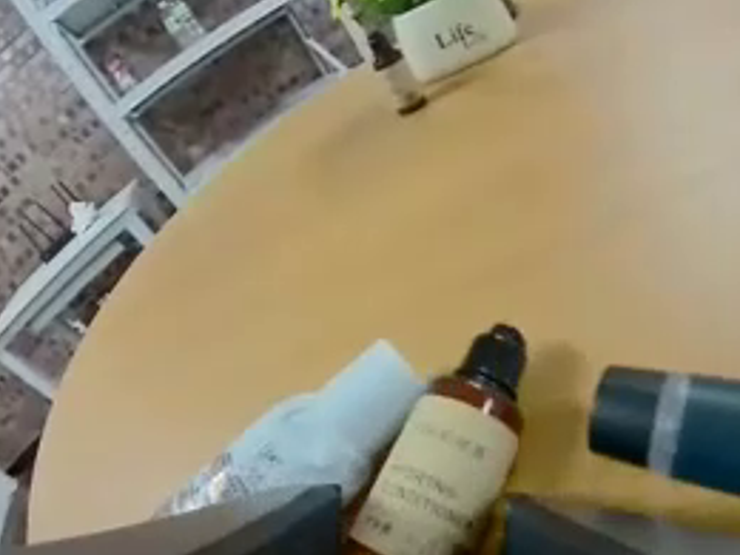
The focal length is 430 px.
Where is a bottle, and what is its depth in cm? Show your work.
Location: (416, 533)
Edge pixels: (397, 442), (503, 484)
Apparent size = √((503 − 397)² + (484 − 442)²) = 114 px
Physical size ≈ 3.0 cm
Distance = focal length × physical size ÷ apparent size = 430 × 3.0 ÷ 114 = 11.3 cm
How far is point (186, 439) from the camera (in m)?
0.204
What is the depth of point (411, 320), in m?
0.188
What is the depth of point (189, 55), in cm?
133.0
